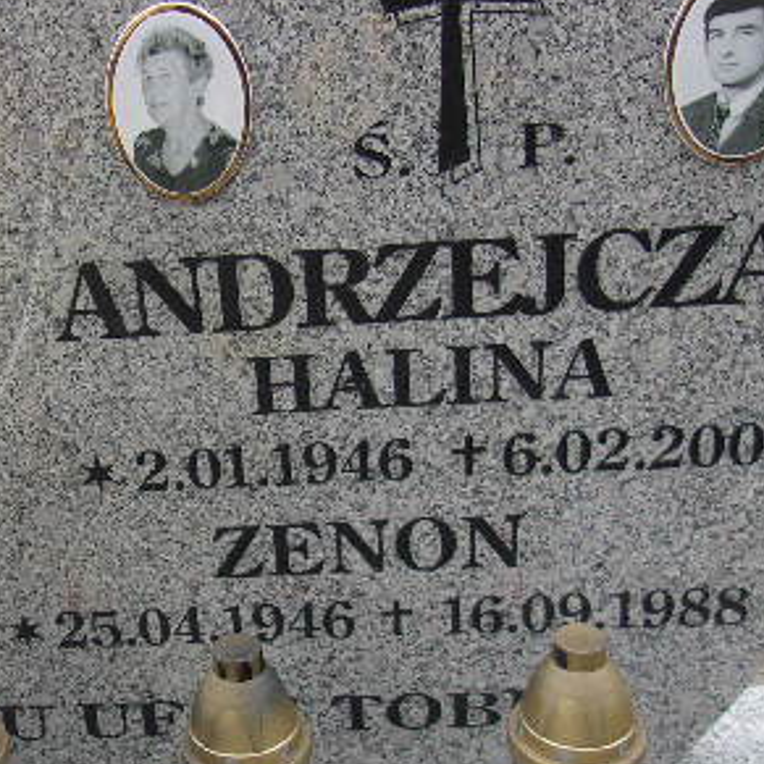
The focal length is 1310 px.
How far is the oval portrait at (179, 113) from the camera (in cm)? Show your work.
Edge pixels: (177, 2), (177, 200)
Real size ≈ 14.7 cm
Size in pixels = 200 - 2 = 198 px
Depth = focal length * real size / size in pixels = 1310 * 14.7 / 198 = 97.3 cm
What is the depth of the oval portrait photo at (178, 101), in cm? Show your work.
Edge pixels: (178, 2), (178, 200)
Real size ≈ 14.7 cm
Size in pixels = 200 - 2 = 198 px
Depth = focal length * real size / size in pixels = 1310 * 14.7 / 198 = 97.3 cm
